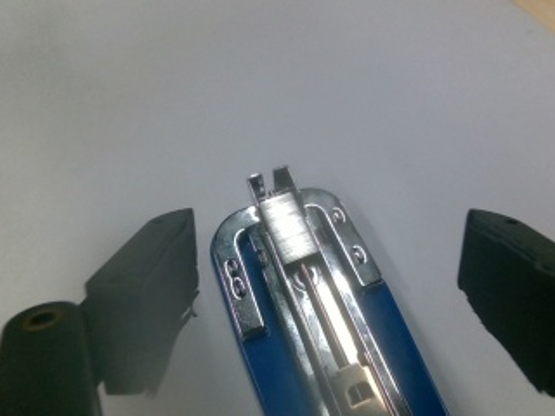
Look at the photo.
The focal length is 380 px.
Q1. checking depth order, the spot at pixel (111, 241) or the spot at pixel (307, 97) nearer the camera? Answer in JSON.
A1. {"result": "spot at pixel (111, 241)"}

Q2. Depth check: which is nearer the camera, the spot at pixel (203, 394) or the spot at pixel (392, 26)? Answer in JSON.
A2. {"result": "spot at pixel (203, 394)"}

Q3. Which of the spot at pixel (0, 205) and the spot at pixel (319, 65) is the camera farther from? Answer in JSON.
A3. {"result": "spot at pixel (319, 65)"}

